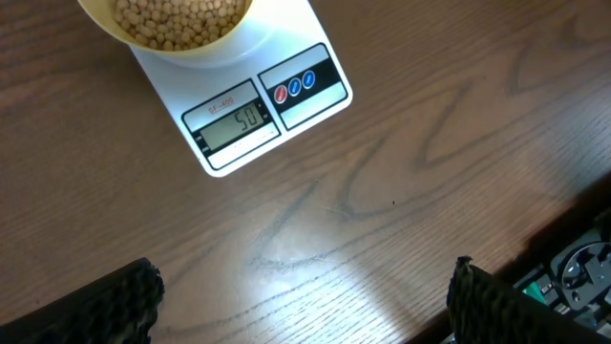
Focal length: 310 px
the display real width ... 2.0 cm
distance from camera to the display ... 26.9 cm
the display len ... 5.1 cm
